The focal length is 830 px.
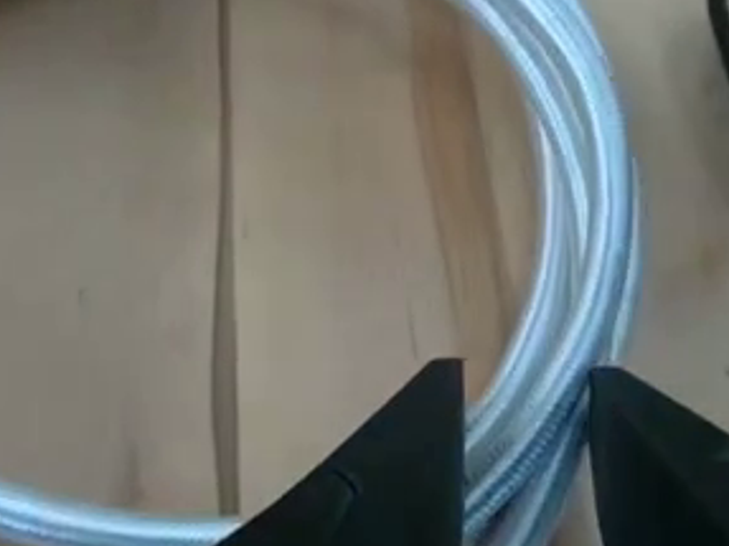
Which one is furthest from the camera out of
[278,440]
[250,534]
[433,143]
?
[433,143]

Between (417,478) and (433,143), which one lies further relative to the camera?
(433,143)

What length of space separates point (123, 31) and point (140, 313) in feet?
0.178

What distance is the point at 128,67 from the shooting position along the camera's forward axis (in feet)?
0.479

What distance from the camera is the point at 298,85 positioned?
146 mm

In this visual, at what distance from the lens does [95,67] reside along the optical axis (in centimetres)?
14.6

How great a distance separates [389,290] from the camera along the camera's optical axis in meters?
0.130

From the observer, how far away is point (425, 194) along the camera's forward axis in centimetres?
13.7

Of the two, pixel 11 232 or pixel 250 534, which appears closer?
pixel 250 534

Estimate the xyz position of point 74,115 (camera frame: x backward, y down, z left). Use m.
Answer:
(-0.141, -0.026, 0.047)

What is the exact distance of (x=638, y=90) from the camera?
14.9 centimetres

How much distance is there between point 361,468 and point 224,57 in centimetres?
9.4

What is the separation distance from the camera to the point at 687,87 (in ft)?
0.491

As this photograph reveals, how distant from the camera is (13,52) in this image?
0.146 m

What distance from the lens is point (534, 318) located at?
0.385ft

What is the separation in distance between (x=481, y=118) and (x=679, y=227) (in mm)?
39

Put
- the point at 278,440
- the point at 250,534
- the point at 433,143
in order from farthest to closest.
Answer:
the point at 433,143, the point at 278,440, the point at 250,534

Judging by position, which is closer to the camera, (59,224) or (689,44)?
(59,224)

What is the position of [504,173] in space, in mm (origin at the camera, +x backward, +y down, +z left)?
(-140, -17, -24)

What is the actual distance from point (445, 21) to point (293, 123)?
1.45 inches

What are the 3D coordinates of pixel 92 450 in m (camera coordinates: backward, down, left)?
(-0.118, 0.024, 0.037)

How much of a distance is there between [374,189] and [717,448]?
0.248ft
